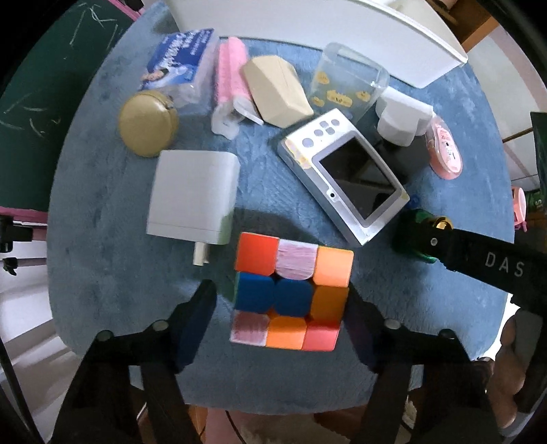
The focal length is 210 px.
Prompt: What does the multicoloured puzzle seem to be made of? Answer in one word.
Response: Plastic

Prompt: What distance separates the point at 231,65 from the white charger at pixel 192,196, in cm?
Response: 9.9 cm

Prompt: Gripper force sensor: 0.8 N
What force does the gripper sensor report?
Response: The gripper sensor reports a force of 0.8 N.

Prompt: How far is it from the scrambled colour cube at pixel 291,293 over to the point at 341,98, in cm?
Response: 12.5 cm

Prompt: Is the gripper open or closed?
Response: The gripper is open.

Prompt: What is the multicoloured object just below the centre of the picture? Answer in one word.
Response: Cube

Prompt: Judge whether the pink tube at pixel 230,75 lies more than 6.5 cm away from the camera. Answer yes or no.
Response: yes

